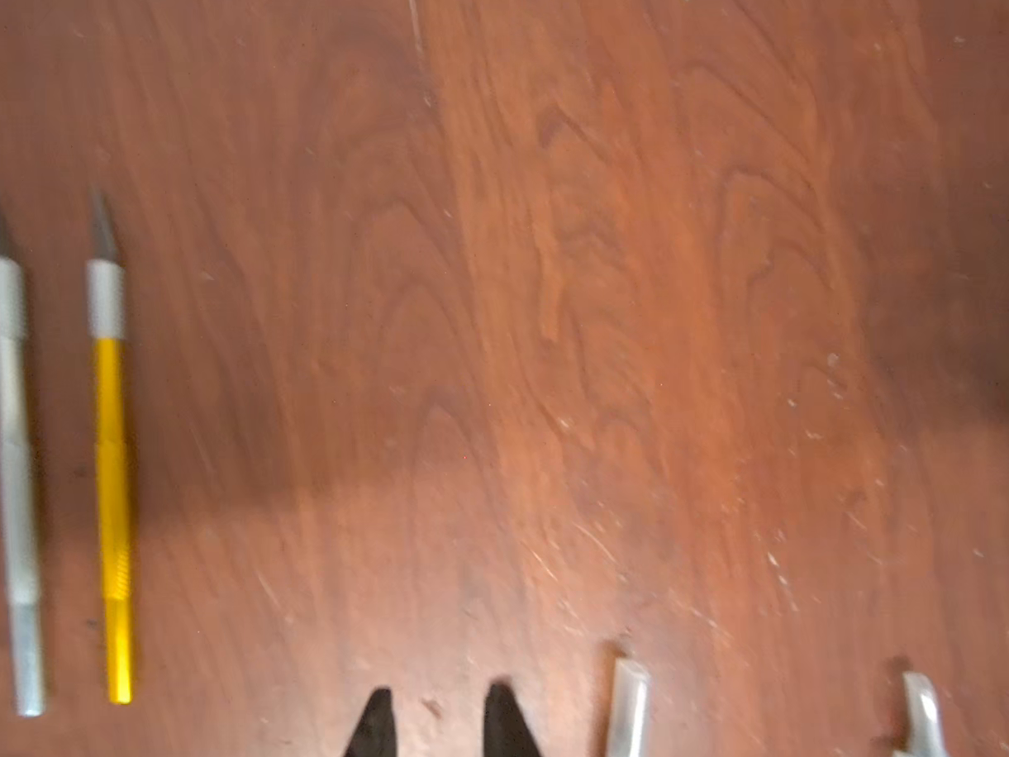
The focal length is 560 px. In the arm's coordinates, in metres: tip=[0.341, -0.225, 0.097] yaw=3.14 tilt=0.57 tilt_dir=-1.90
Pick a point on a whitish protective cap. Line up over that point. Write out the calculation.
Whitish protective cap: at (630, 687)
Where the gripper would land: (389, 575)
Gap right in the picture ≈ 0.080 m
Gap up in the picture ≈ -0.037 m
Picture right, in the arm's axes = (cos(yaw), sin(yaw)) = (cos(3.14), sin(3.14)) = (-1.000, 0.002)
Picture up, in the arm's axes = (-sin(yaw), cos(yaw)) = (-0.002, -1.000)
Move = gap right * picture right + gap up * picture up = 0.080 * (-1.000, 0.002) + (-0.037) * (-0.002, -1.000) = (-0.080, 0.037) m
Target = tip + move = (0.341, -0.225) + (-0.080, 0.037) = (0.261, -0.188) m
Distance to move = sqrt((-0.080)^2 + 0.037^2) = 0.088 m
Lined up already (within 0.02 m)? 0.088 >= 0.02, so no
